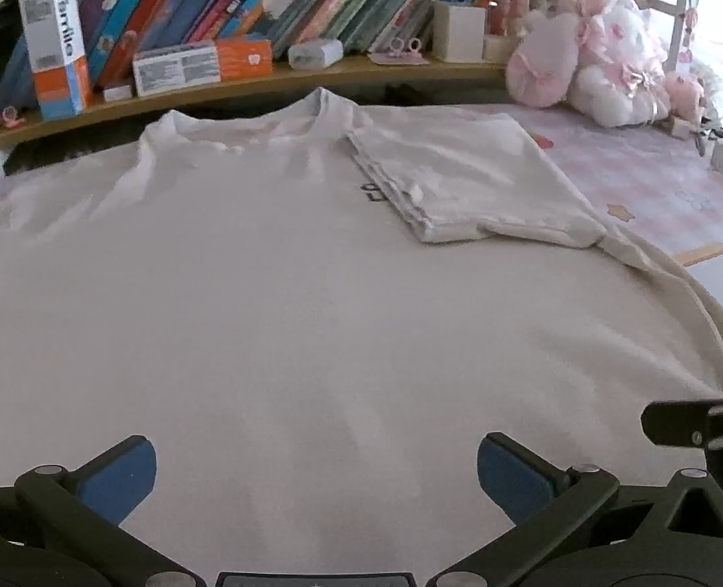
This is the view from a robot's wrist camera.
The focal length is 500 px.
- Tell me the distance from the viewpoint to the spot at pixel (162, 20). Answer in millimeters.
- Its depth is about 447 mm.
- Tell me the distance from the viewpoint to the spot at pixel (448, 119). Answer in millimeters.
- Its depth is about 441 mm.
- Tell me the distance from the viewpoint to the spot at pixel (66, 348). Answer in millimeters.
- Its depth is about 229 mm.
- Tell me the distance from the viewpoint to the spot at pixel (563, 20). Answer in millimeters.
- Its depth is about 489 mm.
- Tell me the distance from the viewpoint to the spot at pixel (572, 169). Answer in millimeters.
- Its depth is about 415 mm.
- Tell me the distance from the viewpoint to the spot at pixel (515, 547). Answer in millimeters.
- Its depth is about 67 mm.
